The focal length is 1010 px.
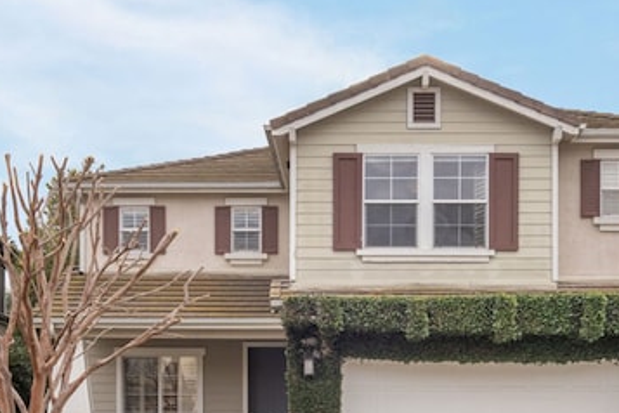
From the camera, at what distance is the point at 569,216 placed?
16.6 m

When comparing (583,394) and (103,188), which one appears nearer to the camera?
(583,394)

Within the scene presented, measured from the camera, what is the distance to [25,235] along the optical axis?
525 inches

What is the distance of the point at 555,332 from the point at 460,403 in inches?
79.1

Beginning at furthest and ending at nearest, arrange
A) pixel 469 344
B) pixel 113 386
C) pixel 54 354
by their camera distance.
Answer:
pixel 113 386, pixel 469 344, pixel 54 354

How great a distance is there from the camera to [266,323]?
17525mm

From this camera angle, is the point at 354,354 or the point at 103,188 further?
the point at 103,188

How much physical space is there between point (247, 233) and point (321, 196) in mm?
3939

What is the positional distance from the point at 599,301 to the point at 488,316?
5.54 feet

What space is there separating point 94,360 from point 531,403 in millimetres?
7886

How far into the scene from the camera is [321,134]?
53.8 ft

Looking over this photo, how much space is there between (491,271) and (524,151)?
2.02 metres

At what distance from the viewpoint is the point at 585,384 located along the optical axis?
15.9 meters

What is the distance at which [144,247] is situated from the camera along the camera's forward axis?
19940mm

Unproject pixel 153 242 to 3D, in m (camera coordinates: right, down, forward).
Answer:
(-3.03, 0.70, 19.87)

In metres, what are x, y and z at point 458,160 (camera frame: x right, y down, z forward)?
(2.41, -0.74, 16.32)

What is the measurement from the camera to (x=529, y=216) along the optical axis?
1615cm

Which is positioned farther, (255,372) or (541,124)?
(255,372)

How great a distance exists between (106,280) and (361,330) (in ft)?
20.0

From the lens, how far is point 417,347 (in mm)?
15806

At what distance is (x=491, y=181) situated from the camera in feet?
52.9

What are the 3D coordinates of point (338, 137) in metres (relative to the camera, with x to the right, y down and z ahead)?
(0.48, -1.10, 16.37)

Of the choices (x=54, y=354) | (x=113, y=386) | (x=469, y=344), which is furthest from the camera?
(x=113, y=386)
